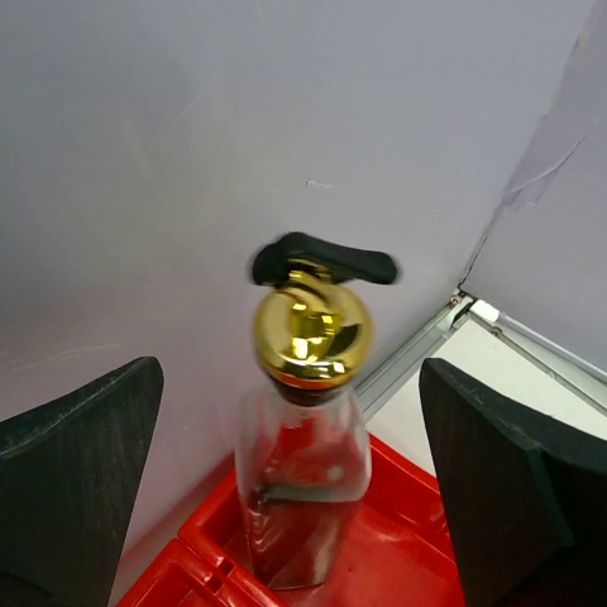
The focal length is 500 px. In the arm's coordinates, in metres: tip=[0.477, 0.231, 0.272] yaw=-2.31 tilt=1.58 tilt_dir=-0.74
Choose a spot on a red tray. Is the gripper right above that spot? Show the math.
Red tray: at (396, 557)
Where the gripper would land: (290, 368)
Offset right in the picture ≈ 0.083 m
Offset up in the picture ≈ 0.003 m
Picture right, in the arm's axes = (cos(yaw), sin(yaw)) = (cos(-2.31), sin(-2.31)) = (-0.674, -0.739)
Picture up, in the arm's axes = (-sin(yaw), cos(yaw)) = (0.739, -0.674)
Move = offset right * picture right + offset up * picture up = 0.083 * (-0.674, -0.739) + 0.003 * (0.739, -0.674) = (-0.054, -0.063) m
Goal = tip + move = (0.477, 0.231) + (-0.054, -0.063) = (0.423, 0.168) m
Length of the move = sqrt((-0.054)^2 + (-0.063)^2) = 0.083 m
Lined up (within 0.02 m)? 0.083 >= 0.02, so no
